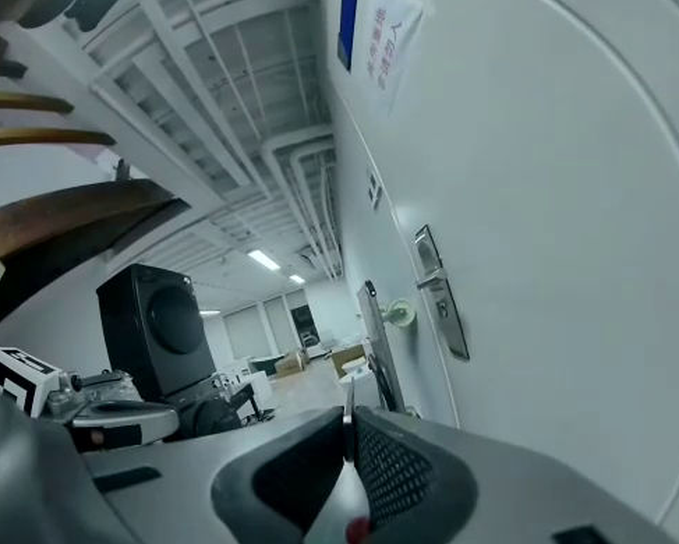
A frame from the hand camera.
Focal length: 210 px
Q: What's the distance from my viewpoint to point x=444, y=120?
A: 30.5 cm
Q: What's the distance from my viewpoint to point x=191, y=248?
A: 262.2 cm
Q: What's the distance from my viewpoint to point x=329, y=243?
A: 361.3 cm
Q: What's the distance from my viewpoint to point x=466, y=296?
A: 39.2 cm
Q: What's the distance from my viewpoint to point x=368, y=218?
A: 118.6 cm
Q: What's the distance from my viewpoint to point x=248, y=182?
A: 170.1 cm
